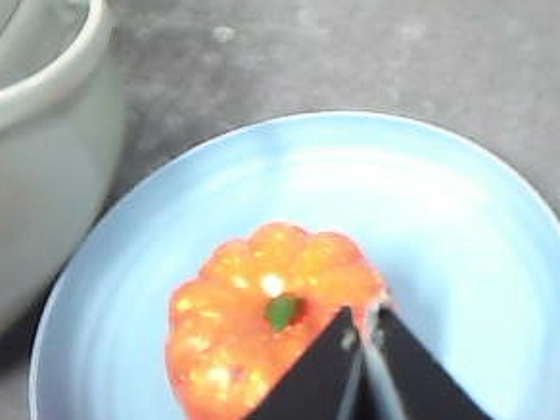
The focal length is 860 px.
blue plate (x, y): [503, 263]
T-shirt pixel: not in this picture
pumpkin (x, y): [265, 342]
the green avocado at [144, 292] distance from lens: not visible
